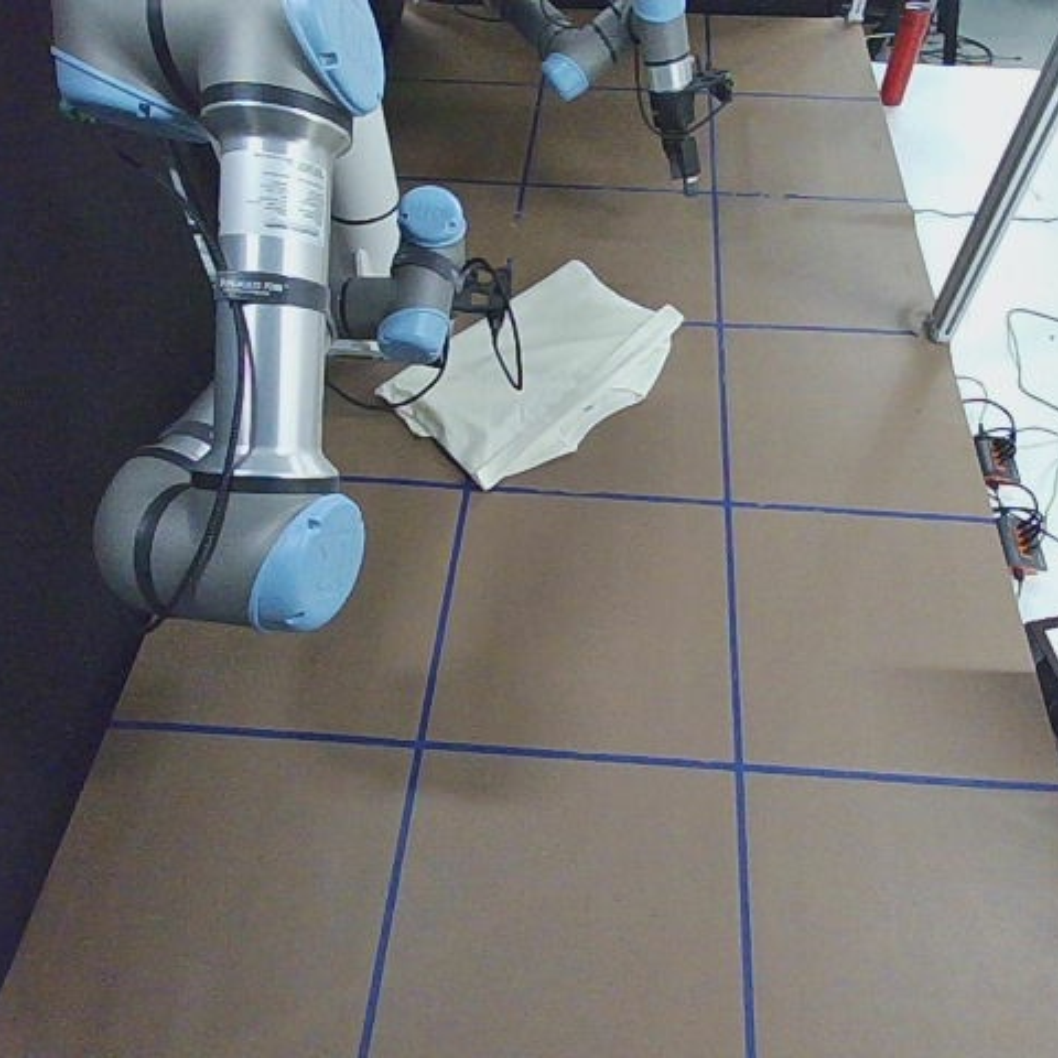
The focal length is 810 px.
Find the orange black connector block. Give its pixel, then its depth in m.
(997, 455), 1.374 m
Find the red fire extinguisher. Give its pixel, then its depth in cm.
(909, 36), 195.8 cm
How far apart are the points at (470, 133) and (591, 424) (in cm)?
89.6
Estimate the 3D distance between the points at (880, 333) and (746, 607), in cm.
62.8
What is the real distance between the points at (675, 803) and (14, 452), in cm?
84.6
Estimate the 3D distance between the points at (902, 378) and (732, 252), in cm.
41.8
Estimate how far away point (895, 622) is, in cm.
111.9
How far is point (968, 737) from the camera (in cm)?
102.8
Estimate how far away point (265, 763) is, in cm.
100.4
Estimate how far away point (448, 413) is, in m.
1.297
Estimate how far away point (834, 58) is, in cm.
202.7
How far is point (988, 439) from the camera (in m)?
1.384
